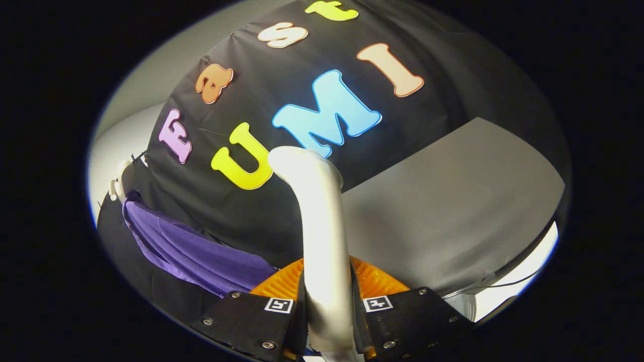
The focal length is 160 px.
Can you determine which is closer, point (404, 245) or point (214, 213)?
point (404, 245)

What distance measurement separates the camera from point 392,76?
46.7 centimetres

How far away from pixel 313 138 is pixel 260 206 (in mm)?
482

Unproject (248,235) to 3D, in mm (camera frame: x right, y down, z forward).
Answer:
(-483, 335, 893)

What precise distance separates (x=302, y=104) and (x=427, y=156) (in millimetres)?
488

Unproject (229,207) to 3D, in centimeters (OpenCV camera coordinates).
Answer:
(-55.1, 12.9, 80.9)

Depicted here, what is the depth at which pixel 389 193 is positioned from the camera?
0.32 metres

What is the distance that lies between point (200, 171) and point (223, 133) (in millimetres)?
295

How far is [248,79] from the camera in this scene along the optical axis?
485mm

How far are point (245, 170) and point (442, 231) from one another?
2.539ft

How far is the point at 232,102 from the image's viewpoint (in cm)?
53.7

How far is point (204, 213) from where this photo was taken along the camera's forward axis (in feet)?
2.65

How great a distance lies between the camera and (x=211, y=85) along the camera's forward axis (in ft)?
1.55

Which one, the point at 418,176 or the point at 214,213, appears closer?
the point at 418,176

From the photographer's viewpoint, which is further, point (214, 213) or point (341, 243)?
point (214, 213)

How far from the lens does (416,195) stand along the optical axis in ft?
0.88

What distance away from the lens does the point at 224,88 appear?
1.617 ft

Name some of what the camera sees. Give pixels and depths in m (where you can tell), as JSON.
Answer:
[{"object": "white hanger hook", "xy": [116, 183]}, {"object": "grey tabletop", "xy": [453, 211], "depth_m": 0.195}, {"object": "thin dark cable", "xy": [506, 284]}, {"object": "purple garment", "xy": [190, 251]}, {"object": "garment steamer", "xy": [322, 241], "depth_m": 0.111}]
